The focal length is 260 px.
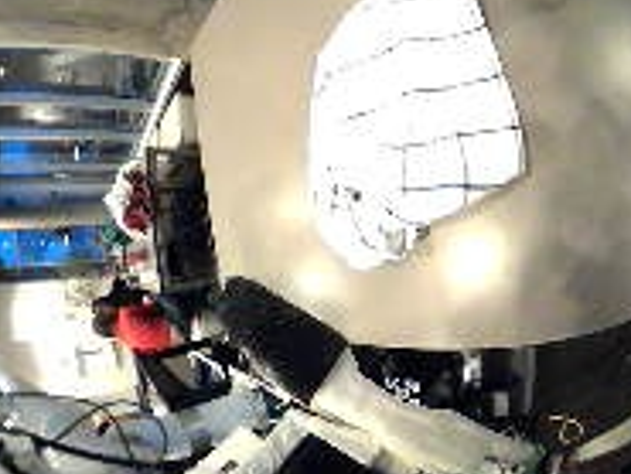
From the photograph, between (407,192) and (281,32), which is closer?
(407,192)

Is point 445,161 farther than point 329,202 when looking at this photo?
No

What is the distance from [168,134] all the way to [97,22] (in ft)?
4.214

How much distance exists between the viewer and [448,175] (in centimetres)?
22.3

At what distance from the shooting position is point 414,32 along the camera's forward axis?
21.6 centimetres

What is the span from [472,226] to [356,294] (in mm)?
190

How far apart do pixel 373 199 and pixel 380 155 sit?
0.152ft

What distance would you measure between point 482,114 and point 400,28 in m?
0.125

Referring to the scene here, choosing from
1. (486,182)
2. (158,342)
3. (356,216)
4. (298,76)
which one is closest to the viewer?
(486,182)

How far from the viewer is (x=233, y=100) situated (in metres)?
0.559

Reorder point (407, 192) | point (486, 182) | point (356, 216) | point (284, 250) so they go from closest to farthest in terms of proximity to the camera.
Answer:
1. point (486, 182)
2. point (407, 192)
3. point (356, 216)
4. point (284, 250)

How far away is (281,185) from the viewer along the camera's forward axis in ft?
1.572

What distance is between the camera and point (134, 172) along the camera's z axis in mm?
1520

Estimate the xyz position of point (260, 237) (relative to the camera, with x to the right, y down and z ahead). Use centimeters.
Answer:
(-11.5, 0.2, 54.5)

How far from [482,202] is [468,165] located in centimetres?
6.3

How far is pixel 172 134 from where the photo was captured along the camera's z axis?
1.950 meters

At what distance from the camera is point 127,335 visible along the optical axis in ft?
5.398

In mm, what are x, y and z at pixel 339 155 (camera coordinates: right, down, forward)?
(29, -91, 285)

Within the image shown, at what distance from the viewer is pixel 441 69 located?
222mm

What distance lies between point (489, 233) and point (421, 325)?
141mm

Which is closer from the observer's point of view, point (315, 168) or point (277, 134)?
point (315, 168)

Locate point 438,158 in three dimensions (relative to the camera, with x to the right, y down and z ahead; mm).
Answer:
(118, -69, 230)

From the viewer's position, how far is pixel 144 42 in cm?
107.7
